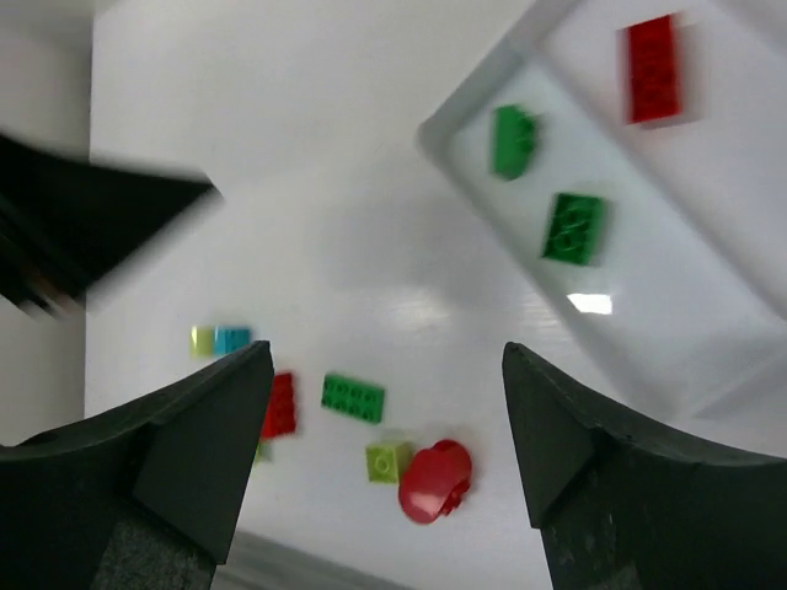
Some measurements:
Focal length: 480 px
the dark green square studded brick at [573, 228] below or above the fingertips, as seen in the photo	above
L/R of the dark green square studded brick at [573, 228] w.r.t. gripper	right
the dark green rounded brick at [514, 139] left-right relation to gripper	right
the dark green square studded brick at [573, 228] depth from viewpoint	13 in
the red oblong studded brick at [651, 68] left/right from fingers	6 in to the right
